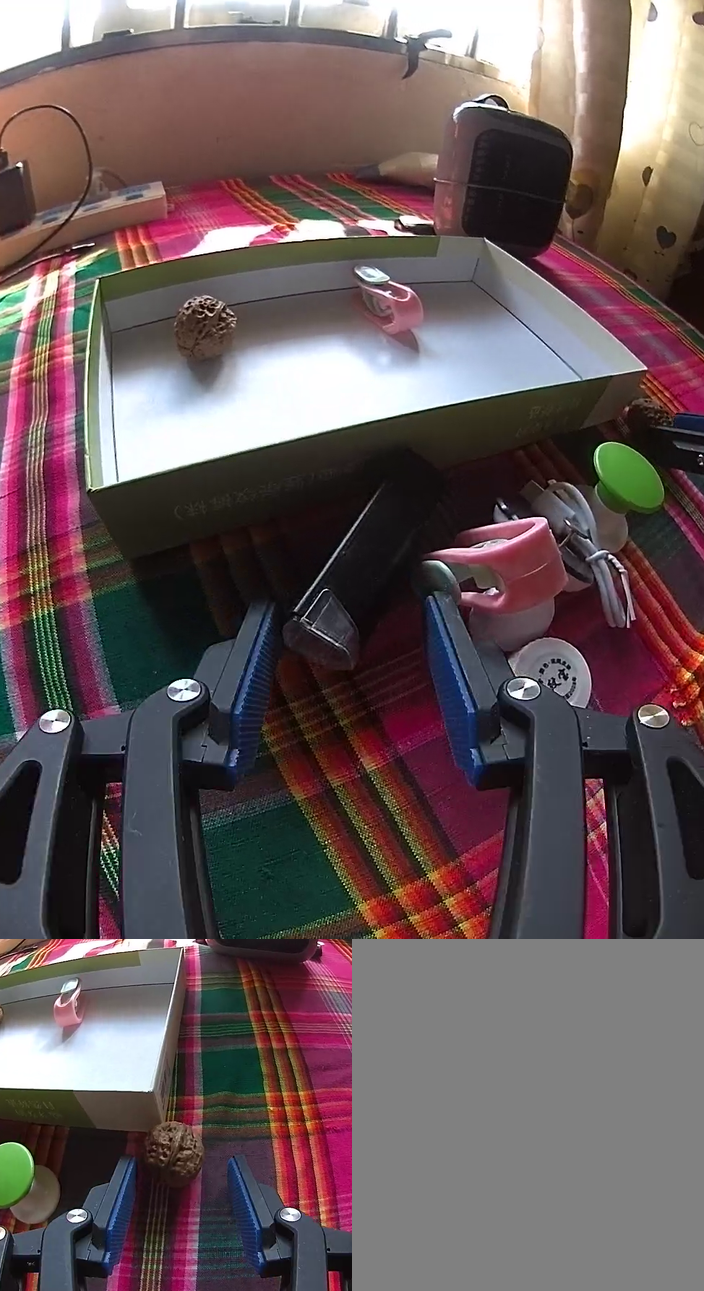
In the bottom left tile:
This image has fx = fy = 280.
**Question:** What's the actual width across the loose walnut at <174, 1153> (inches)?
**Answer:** 1.0 in

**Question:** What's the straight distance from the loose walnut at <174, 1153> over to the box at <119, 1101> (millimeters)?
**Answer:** 34 mm

